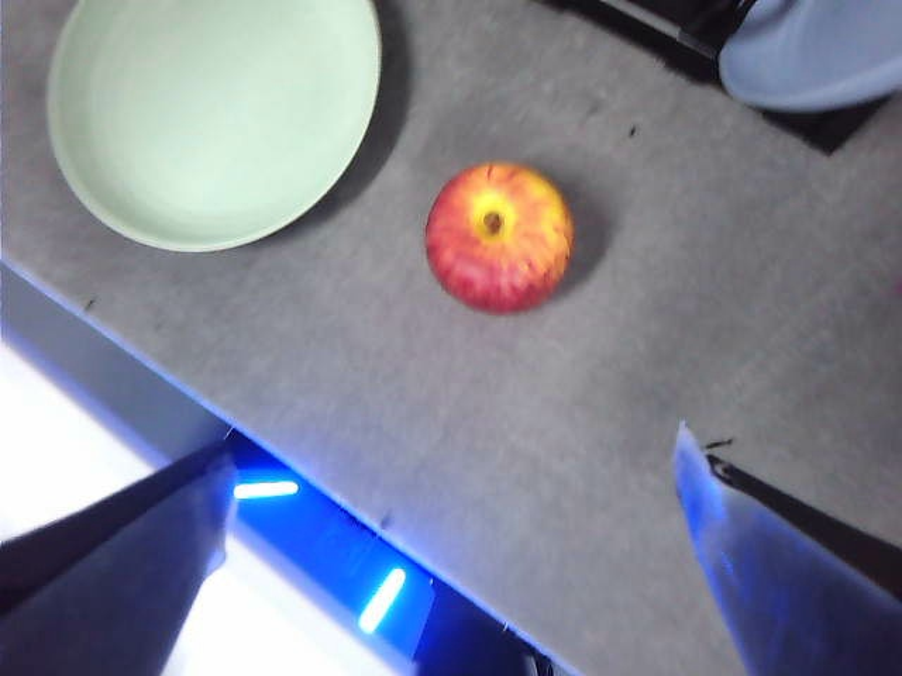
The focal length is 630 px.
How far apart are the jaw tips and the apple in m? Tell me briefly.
Close to 0.178 meters.
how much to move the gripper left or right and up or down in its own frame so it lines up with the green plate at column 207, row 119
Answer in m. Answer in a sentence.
Move the gripper 0.151 meters to the left and 0.055 meters up.
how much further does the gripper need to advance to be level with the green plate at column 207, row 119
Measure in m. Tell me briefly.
Looks like 0.289 meters.
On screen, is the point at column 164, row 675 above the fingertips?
No.
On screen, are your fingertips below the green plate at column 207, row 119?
Yes.
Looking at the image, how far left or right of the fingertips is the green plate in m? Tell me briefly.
I'd say 0.151 meters to the left.
